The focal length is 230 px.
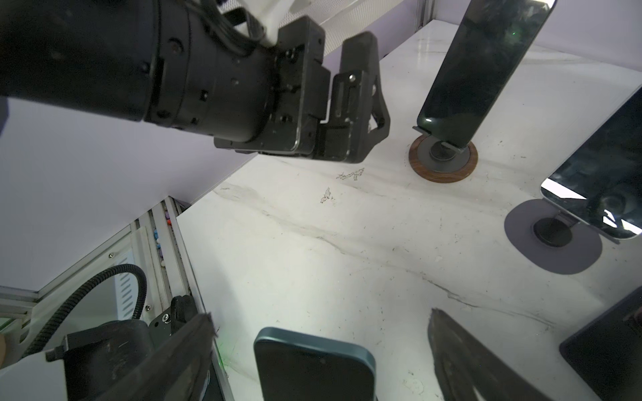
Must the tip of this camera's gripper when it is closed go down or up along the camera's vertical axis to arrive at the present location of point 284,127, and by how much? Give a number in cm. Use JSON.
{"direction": "up", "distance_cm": 8.4}

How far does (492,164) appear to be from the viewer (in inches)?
12.77

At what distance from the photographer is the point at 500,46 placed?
0.748 ft

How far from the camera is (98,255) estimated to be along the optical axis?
1.406 ft

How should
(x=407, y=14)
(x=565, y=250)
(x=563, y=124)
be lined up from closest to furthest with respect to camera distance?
1. (x=565, y=250)
2. (x=563, y=124)
3. (x=407, y=14)

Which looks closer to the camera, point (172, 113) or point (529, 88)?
point (172, 113)

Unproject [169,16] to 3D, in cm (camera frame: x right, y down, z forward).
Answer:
(-5.8, -6.5, 8.9)

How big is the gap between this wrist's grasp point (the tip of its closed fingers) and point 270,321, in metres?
0.236

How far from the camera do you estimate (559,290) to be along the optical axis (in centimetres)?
23.8

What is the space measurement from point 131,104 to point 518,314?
0.356 meters

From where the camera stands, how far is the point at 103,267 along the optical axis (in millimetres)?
411

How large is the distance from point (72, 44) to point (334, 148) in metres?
0.107

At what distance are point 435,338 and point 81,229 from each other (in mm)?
568

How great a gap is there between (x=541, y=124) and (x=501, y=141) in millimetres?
63

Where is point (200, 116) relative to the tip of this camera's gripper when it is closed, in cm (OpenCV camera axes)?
(-5.6, -8.6, 1.5)

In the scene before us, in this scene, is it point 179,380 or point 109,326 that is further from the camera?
point 109,326

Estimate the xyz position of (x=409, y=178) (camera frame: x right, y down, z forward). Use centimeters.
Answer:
(14.2, -2.3, 34.7)

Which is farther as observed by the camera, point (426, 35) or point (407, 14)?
point (407, 14)

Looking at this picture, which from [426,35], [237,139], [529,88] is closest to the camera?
[237,139]

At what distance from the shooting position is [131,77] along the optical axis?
3.36 inches

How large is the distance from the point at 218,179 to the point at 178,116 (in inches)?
16.23

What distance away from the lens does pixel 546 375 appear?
211 mm

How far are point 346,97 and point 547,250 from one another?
30.1cm

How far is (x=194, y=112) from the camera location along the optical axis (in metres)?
0.107

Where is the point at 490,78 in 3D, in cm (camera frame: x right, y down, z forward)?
(18.4, -11.5, 24.0)

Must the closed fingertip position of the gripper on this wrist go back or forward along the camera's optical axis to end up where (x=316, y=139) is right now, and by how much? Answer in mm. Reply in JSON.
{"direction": "forward", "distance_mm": 35}

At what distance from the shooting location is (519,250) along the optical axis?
0.867ft
